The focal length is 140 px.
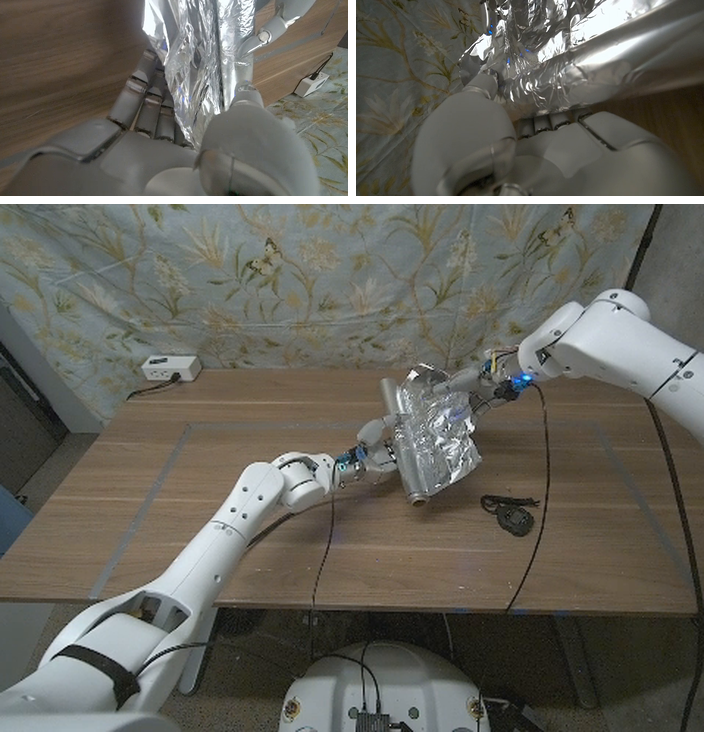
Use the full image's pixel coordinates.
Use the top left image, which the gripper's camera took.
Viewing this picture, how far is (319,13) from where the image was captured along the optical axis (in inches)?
17.32

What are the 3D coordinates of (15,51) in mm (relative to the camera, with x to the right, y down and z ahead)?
(-201, -54, 185)

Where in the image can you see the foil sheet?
[192, 70]

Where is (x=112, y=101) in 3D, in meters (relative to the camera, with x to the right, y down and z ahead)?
(-0.122, 0.007, 0.282)

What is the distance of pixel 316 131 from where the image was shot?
1.488 feet

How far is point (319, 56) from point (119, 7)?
805 mm

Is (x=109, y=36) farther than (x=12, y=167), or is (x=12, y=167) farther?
(x=12, y=167)

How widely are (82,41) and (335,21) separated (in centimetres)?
78.9

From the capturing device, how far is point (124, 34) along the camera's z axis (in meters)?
0.231

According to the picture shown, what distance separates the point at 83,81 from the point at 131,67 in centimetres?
8.2

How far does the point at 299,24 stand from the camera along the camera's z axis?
1.380ft

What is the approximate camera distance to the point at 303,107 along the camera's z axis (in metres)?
0.583

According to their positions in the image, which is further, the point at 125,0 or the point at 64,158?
the point at 125,0

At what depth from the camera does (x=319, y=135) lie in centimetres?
43.9

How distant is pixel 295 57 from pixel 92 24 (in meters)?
0.641

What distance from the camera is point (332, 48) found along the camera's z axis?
0.623 metres

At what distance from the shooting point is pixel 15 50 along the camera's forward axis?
0.185 metres

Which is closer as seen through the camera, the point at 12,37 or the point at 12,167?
the point at 12,37
